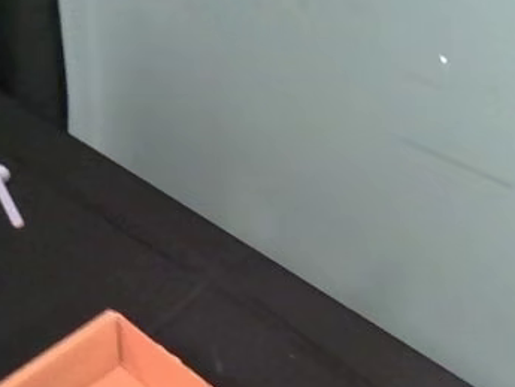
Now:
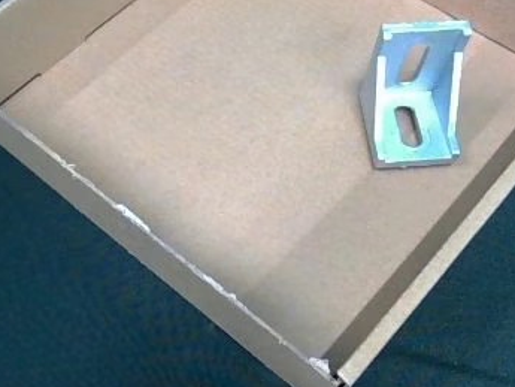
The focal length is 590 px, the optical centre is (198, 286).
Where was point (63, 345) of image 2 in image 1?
out of view
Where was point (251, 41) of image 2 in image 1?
out of view
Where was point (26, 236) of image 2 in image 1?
out of view
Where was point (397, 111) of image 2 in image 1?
out of view
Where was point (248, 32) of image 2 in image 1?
out of view
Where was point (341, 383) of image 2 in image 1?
out of view
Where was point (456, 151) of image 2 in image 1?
out of view
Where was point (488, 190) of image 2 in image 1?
out of view
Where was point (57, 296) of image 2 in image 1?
out of view
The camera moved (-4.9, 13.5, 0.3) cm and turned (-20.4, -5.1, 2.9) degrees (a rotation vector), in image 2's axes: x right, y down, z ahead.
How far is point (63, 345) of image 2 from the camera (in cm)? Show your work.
In image 1: out of view, so can't triangulate
Depth by eye ≈ 22.2 cm
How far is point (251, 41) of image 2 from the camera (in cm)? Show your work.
In image 1: out of view, so can't triangulate
Depth by eye ≈ 28.1 cm
